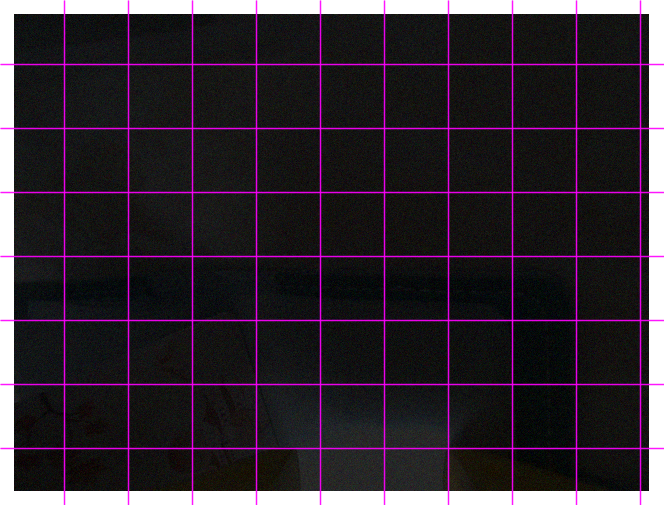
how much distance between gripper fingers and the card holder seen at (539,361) 4.0 cm
